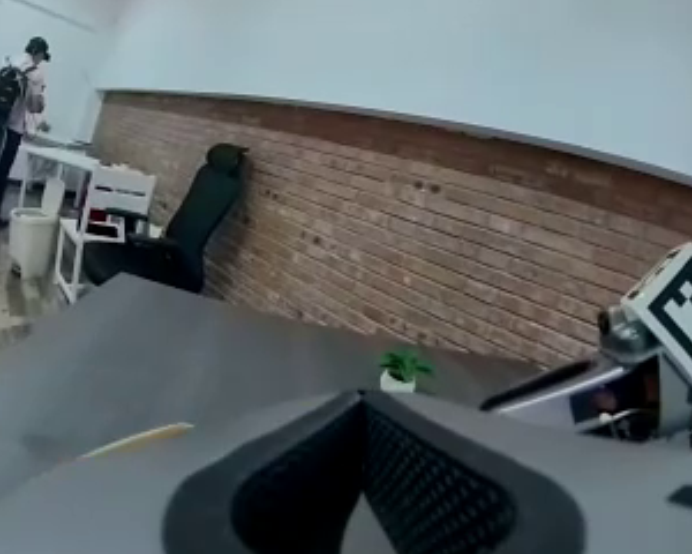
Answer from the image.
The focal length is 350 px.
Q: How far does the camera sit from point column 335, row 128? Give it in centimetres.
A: 148.0 cm from the camera.
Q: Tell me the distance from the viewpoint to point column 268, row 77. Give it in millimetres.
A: 1547 mm.
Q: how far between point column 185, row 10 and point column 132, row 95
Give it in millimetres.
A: Roughly 1215 mm.
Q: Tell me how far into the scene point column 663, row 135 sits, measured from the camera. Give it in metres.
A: Depth: 0.696 m.
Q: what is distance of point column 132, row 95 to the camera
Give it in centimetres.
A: Around 290.4 cm.
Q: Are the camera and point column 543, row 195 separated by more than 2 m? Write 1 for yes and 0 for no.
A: 0
